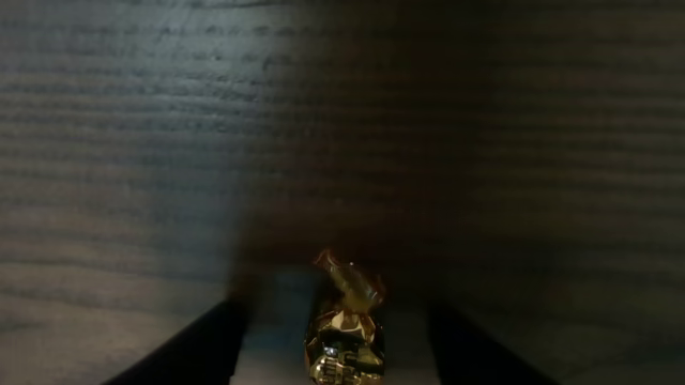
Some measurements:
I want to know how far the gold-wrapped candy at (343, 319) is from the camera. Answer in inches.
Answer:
Approximately 3.2 inches.
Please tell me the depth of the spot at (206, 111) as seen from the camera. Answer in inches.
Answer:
About 3.0 inches from the camera.
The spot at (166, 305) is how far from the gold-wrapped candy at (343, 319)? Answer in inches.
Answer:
Roughly 2.0 inches in a straight line.
